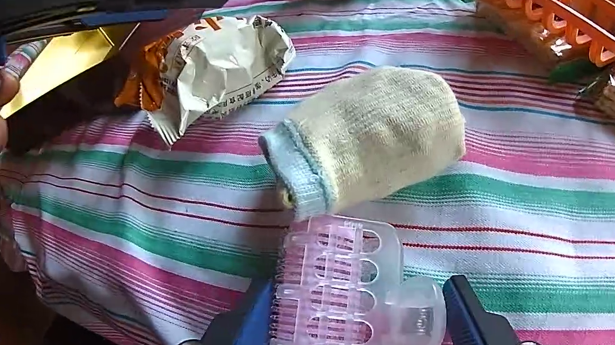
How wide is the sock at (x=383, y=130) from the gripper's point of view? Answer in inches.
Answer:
1.9 inches
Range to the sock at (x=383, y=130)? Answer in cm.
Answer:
11.8 centimetres
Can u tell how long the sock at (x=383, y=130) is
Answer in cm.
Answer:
6.8 centimetres
